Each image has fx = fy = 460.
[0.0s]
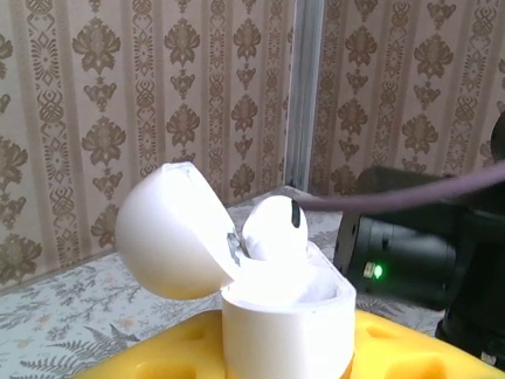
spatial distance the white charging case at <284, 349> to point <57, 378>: 485 mm
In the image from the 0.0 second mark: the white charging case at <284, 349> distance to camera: 64 mm
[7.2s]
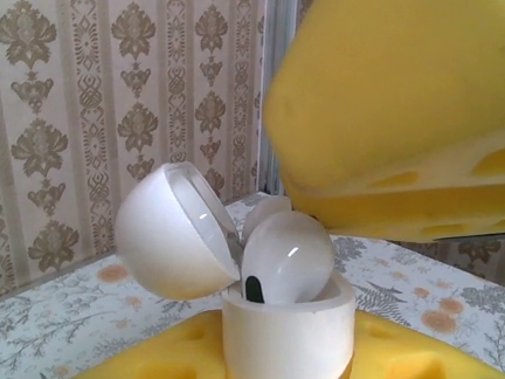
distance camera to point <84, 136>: 608 mm
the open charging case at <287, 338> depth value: 63 mm
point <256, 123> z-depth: 860 mm
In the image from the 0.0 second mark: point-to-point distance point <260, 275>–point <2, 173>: 595 mm
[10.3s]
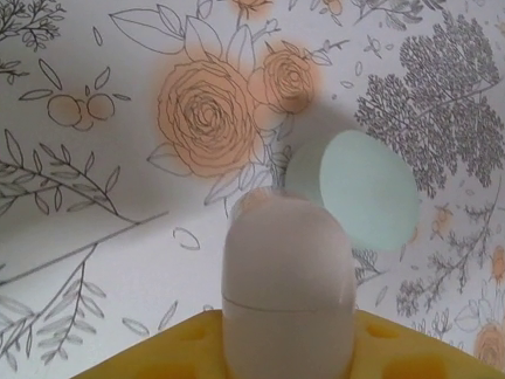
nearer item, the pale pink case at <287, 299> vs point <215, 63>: the pale pink case at <287, 299>
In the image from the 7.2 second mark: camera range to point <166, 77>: 676 mm
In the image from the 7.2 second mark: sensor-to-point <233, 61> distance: 767 mm
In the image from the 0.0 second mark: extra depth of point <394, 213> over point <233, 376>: 158 mm
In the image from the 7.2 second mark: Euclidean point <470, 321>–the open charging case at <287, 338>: 556 mm
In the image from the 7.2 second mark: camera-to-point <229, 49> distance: 752 mm
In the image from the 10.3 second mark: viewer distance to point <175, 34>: 155 mm
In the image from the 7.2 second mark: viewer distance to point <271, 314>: 62 mm
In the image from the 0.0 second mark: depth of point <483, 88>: 688 mm
